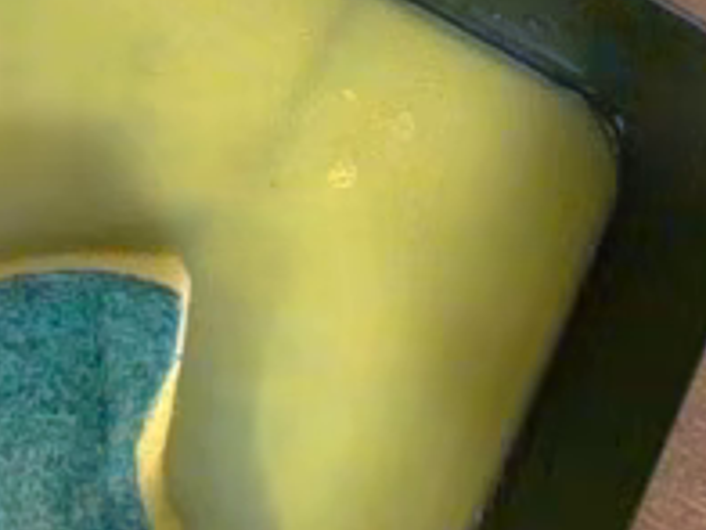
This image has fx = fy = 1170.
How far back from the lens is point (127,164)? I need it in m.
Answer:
0.214 m
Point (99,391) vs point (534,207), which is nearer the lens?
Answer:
Point (99,391)
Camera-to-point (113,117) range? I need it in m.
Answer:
0.214 m
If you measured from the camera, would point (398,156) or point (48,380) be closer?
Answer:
Point (48,380)
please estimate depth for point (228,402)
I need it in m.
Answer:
0.219 m
